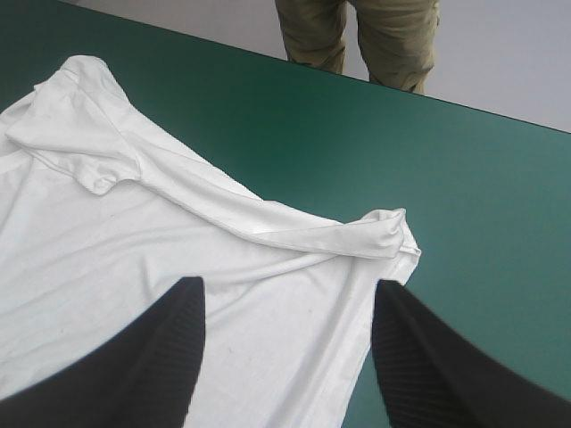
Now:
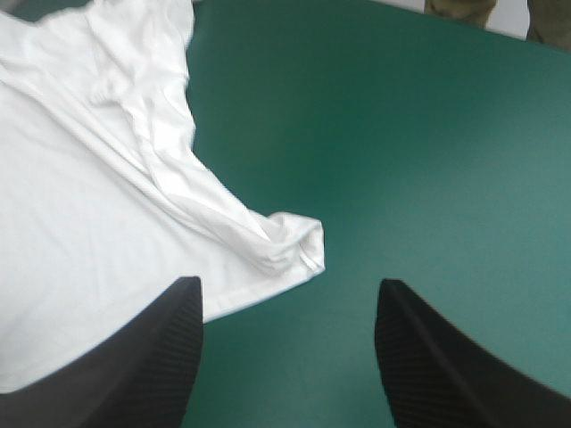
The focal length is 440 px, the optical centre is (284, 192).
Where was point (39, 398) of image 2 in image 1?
on the gripper
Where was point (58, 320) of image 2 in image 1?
out of view
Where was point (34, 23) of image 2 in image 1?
out of view
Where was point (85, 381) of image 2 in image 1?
on the gripper
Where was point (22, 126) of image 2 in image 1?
out of view
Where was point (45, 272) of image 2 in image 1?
out of view
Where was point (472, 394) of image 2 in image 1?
on the gripper
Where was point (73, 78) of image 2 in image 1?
out of view
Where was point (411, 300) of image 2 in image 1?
on the gripper
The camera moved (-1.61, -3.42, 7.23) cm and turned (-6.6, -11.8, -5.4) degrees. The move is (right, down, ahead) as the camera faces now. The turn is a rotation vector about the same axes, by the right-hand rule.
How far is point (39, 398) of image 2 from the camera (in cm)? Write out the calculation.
Same point in image 1: it moves with the camera, so can't triangulate
Depth by eye ≈ 6.5 cm
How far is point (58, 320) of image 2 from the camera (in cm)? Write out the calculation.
Same point in image 1: out of view, so can't triangulate
Depth by eye ≈ 47.1 cm
